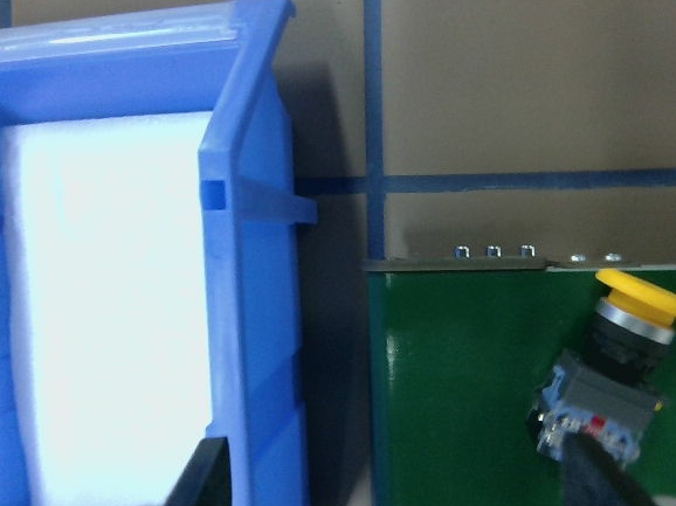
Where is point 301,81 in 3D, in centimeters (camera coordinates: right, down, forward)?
(-2.3, -10.8, 34.2)

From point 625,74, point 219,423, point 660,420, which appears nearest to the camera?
point 219,423

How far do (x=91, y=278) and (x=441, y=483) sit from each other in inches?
9.38

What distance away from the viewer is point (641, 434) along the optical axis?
0.241m

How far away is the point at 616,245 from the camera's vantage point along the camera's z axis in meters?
0.317

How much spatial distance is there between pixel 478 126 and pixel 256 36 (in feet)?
0.492

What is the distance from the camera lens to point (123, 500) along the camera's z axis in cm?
34.5

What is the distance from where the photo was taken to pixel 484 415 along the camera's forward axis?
0.268 metres

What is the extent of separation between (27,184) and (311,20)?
0.673ft

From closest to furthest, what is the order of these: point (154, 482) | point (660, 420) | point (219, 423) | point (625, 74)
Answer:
1. point (219, 423)
2. point (660, 420)
3. point (625, 74)
4. point (154, 482)

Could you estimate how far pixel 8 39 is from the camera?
0.928ft

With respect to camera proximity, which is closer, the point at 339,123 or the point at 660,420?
the point at 660,420

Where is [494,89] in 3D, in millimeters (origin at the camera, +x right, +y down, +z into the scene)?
(96, -100, 330)

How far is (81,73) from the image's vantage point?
287 mm

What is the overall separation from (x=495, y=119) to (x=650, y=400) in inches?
7.06

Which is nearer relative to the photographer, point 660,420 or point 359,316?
point 660,420

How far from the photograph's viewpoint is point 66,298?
344 millimetres

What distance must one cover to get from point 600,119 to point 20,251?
1.200ft

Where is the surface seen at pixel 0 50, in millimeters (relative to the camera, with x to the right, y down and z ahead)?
(-174, -104, 282)

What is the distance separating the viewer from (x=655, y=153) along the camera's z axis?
31.7 centimetres

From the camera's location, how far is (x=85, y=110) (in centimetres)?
32.7

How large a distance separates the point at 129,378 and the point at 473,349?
0.697ft

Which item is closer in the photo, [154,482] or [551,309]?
[551,309]
